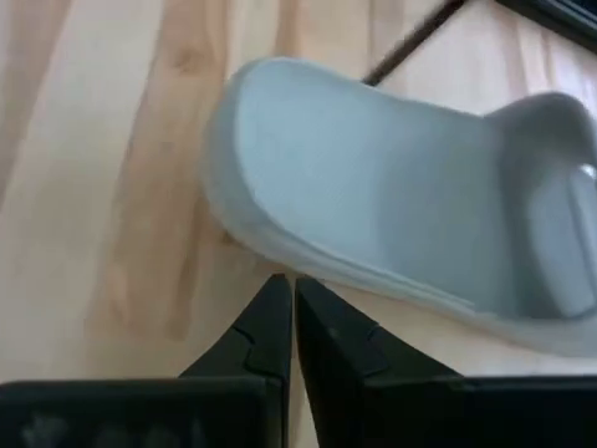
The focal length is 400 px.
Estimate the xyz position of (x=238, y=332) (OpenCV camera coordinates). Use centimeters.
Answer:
(-1.1, 1.9, 7.1)

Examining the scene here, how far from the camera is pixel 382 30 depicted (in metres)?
0.309

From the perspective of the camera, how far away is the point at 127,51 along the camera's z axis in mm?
209

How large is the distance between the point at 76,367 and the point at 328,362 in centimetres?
12.9

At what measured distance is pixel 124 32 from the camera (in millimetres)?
211

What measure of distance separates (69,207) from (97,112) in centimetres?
5.1

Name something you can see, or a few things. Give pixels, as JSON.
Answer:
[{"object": "light grey slide", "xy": [428, 237]}]

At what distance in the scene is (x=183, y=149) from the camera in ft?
0.680

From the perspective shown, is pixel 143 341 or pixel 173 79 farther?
pixel 173 79

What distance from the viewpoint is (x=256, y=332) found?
0.233 ft

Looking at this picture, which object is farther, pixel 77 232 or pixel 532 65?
pixel 532 65

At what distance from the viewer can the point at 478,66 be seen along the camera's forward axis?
0.352 meters

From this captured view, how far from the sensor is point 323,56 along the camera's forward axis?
0.273 m

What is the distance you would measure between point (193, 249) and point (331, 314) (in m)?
0.127

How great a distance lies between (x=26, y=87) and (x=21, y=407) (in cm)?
19.7

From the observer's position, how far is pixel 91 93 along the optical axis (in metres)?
0.193

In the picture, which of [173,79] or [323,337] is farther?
[173,79]

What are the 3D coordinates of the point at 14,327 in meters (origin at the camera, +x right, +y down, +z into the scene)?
(-0.114, 0.042, 0.151)
